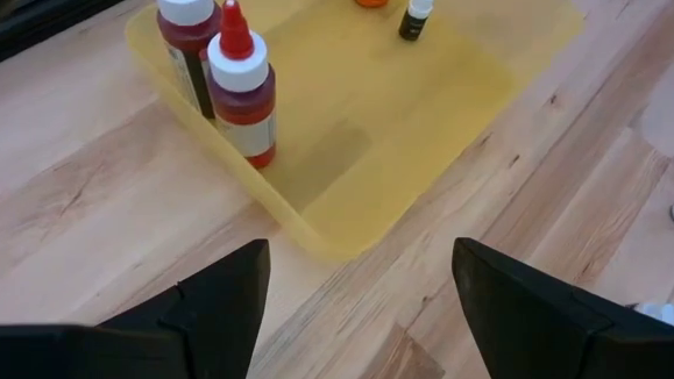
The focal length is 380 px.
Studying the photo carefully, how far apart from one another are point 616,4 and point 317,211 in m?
0.384

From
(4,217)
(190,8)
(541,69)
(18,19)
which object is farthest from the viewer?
(541,69)

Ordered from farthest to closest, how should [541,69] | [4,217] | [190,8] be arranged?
[541,69], [4,217], [190,8]

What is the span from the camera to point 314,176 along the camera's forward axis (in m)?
0.259

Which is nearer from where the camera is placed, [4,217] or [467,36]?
[4,217]

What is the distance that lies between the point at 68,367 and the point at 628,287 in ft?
1.066

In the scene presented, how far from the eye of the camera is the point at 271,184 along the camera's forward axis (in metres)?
0.252

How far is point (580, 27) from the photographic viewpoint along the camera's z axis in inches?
14.28

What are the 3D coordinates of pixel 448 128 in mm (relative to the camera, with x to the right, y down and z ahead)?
(86, -47, 292)

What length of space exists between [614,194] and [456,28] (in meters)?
0.188

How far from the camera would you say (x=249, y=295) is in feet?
0.288

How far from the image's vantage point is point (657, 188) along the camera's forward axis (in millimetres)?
300

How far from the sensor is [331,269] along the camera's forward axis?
23.6cm

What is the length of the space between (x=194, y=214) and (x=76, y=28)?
0.180 meters

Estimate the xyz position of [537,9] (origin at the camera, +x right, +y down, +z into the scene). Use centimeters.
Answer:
(19.2, -17.3, 36.4)

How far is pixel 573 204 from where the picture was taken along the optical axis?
0.283 m

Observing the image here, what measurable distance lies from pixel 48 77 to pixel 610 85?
0.455 metres

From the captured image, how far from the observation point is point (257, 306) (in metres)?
0.095

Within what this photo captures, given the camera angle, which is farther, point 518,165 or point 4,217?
point 518,165

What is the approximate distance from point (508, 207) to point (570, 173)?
66mm

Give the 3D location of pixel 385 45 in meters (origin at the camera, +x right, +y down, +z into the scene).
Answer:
(0.041, -0.120, 0.316)

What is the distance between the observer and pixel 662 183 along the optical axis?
11.92 inches
